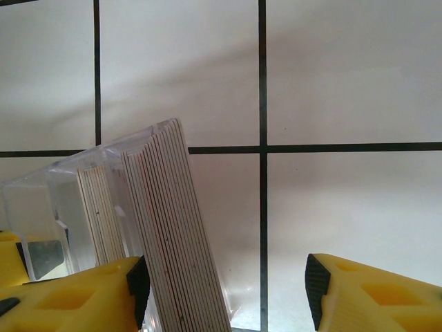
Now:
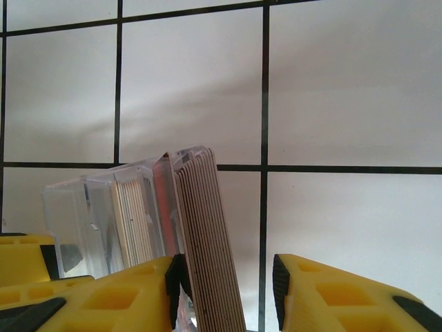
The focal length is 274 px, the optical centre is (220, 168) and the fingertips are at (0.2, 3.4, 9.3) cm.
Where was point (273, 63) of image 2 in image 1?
[271, 41]
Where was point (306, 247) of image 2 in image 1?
[317, 236]
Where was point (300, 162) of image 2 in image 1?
[306, 142]
